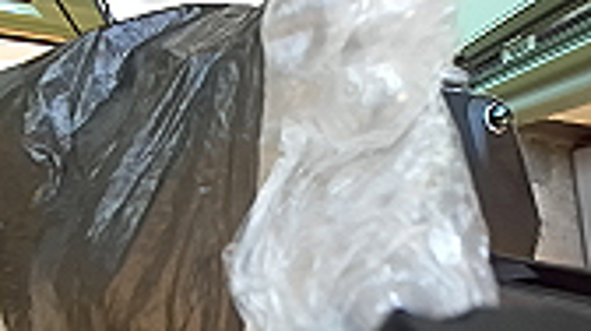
Measured point to point, the surface at (501, 160) and the surface at (487, 174) are 4.2 centimetres apart.
Measured point to point, the surface at (473, 61) and the surface at (557, 149) are 40.4 centimetres apart.
Measured point to point, the surface at (522, 248) and the surface at (501, 174) are 13.4 centimetres apart.
